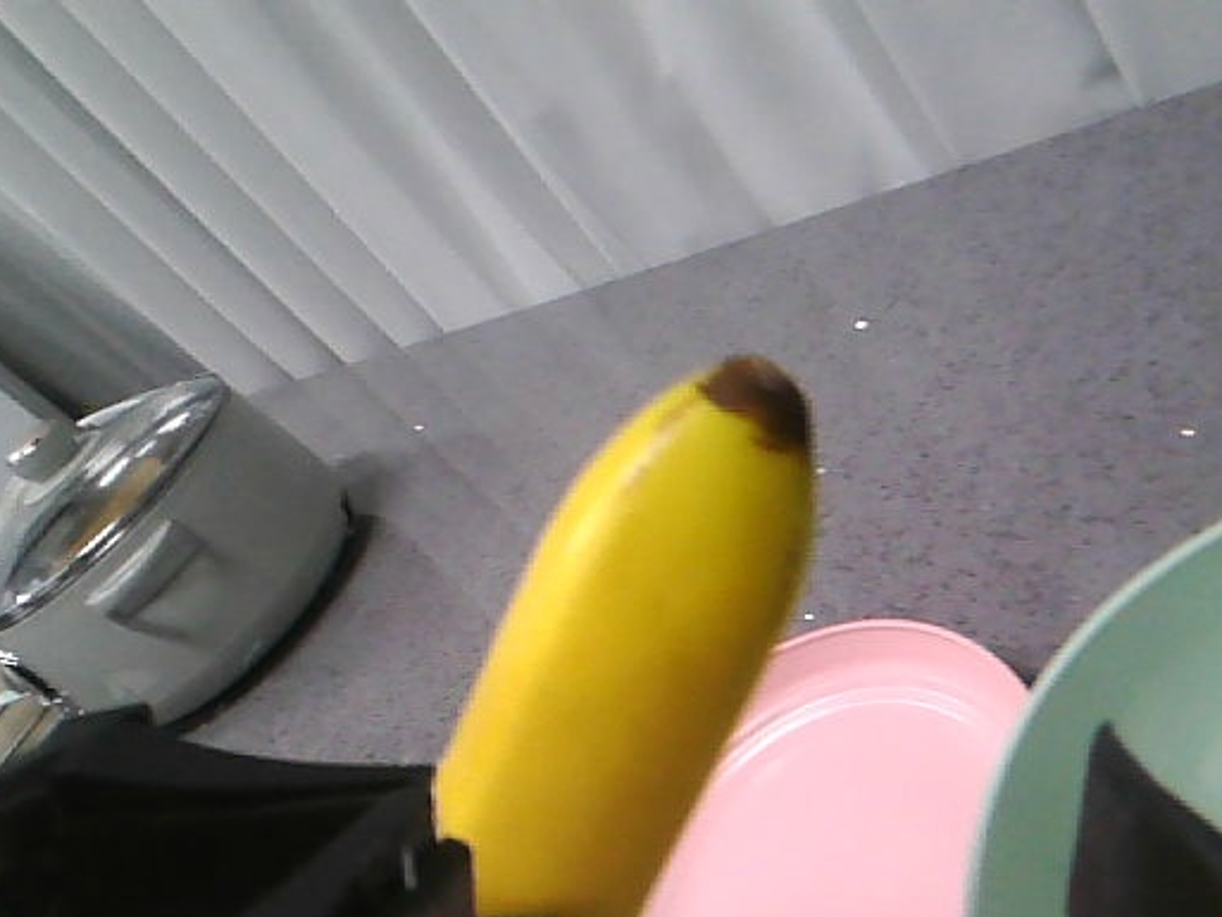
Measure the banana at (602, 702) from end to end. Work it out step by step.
Actual span ≈ 9.1 cm
Opposite edges: (500, 914), (767, 364)
Apparent span = sqrt((767 - 500)^2 + (914 - 364)^2) = 611 px
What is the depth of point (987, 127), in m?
0.701
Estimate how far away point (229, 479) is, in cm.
78.9
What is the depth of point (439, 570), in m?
0.778
